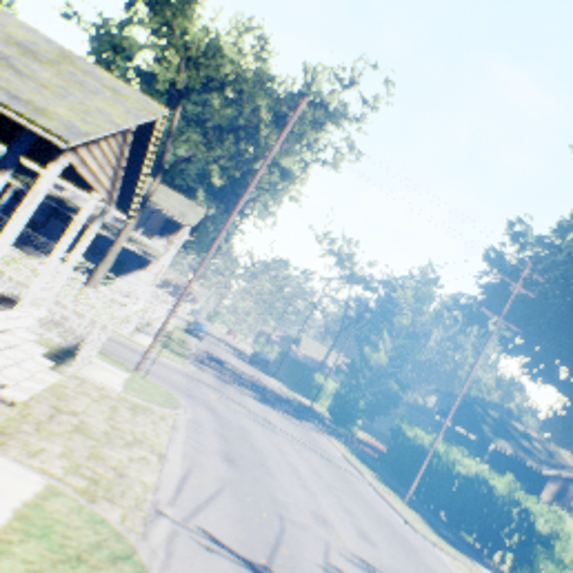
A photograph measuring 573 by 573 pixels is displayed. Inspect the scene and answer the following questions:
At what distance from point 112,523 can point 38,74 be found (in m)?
7.81

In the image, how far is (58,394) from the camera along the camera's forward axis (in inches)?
692

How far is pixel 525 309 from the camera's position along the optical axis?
74421mm

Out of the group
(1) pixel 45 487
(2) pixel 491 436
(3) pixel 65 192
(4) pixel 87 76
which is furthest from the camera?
(3) pixel 65 192

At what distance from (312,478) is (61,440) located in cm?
1221

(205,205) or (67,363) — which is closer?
(67,363)

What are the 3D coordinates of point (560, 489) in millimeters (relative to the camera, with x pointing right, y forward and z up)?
(18733, 45986, -13969)

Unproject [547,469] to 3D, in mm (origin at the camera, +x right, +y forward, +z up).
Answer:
(17495, 45269, -12356)

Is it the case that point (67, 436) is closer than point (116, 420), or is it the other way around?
point (67, 436)

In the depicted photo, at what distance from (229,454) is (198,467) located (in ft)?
12.3

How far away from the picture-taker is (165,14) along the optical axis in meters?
40.5

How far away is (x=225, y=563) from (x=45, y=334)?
1438 cm

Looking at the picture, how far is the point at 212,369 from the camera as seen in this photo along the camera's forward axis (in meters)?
46.7

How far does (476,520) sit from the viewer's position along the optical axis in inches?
1100

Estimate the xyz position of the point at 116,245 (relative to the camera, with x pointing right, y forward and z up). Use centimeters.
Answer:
(-877, 4122, 222)

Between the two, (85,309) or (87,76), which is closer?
(87,76)

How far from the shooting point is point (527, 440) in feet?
160

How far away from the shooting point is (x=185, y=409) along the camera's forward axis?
82.3 ft

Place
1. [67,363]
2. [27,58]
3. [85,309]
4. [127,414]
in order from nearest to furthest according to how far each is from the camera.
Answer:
[27,58], [127,414], [67,363], [85,309]

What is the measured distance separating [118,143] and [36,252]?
36.3 m

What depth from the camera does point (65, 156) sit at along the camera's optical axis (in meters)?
14.2

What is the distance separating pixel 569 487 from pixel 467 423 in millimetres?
8446

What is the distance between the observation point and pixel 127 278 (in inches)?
2254
